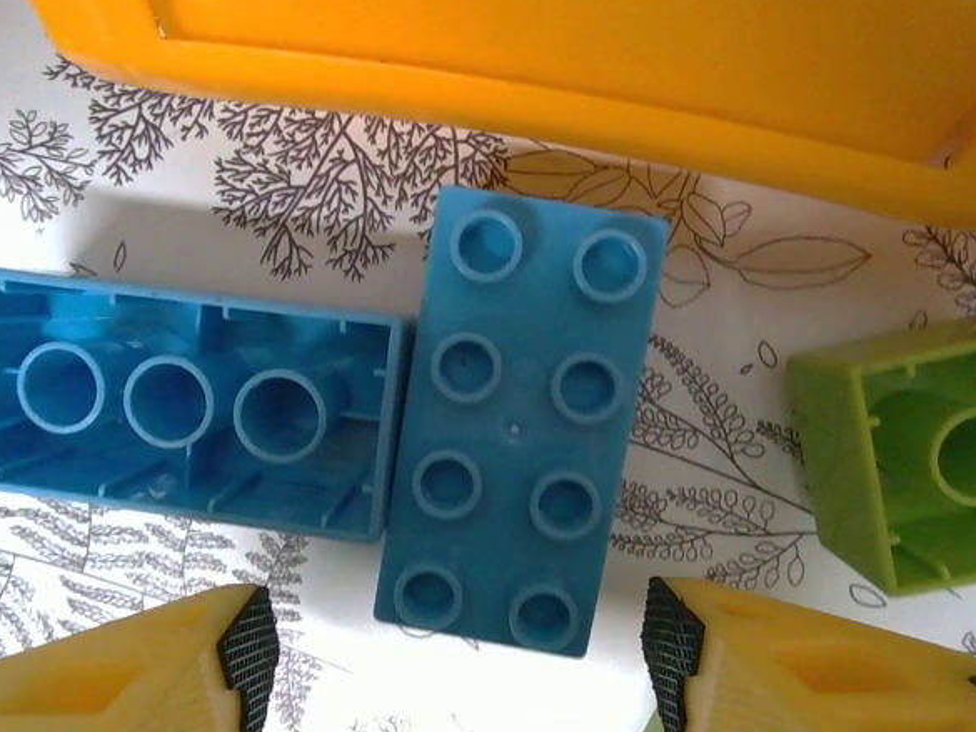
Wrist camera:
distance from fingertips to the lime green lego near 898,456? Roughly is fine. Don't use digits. six centimetres
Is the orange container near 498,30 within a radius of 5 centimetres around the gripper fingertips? no
